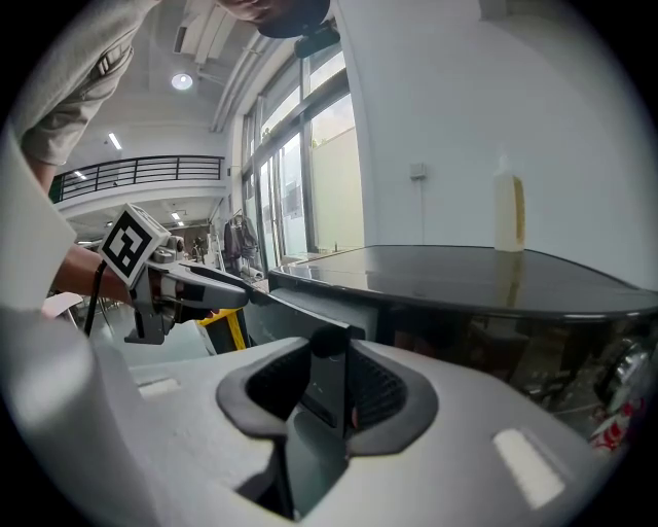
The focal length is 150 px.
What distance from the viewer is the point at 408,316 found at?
106 mm

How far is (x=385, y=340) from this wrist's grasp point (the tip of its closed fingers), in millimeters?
58

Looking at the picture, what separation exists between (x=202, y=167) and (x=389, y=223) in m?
5.264

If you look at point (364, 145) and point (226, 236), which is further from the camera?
point (226, 236)

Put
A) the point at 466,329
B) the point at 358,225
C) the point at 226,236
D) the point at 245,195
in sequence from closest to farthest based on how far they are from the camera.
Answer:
the point at 466,329 → the point at 358,225 → the point at 226,236 → the point at 245,195

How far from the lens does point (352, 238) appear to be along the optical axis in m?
1.498

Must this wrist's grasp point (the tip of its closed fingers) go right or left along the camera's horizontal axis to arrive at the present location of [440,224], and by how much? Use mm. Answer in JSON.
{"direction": "right", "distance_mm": 582}

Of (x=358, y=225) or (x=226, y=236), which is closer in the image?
(x=358, y=225)

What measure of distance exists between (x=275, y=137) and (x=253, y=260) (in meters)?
2.481

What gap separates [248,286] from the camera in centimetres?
20.9

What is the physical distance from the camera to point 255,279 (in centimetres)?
289.8

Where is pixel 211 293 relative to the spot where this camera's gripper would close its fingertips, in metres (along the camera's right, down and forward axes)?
(-0.127, -0.020, 0.042)

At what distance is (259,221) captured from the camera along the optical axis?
9.386 feet

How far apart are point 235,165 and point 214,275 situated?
438.4 cm

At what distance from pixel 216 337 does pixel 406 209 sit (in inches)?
51.63

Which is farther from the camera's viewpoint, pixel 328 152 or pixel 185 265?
pixel 328 152

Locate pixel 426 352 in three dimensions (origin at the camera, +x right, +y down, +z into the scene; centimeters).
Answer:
(7.7, 7.1, 10.3)

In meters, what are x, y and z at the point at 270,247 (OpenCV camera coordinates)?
(-1.109, -0.320, 2.781)

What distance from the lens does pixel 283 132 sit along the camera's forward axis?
5.981ft

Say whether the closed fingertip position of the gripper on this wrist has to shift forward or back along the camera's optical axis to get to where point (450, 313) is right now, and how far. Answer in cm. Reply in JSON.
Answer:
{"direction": "back", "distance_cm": 2.1}

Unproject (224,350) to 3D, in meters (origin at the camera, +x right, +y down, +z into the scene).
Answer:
(-0.636, 0.517, 0.758)

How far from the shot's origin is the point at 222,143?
11.295ft

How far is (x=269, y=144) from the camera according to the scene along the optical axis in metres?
2.100

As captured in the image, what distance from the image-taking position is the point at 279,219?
7.691ft

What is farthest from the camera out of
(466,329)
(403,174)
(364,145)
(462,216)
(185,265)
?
(364,145)

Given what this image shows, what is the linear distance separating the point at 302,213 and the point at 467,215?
1.746m

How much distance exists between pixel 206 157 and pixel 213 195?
3.925ft
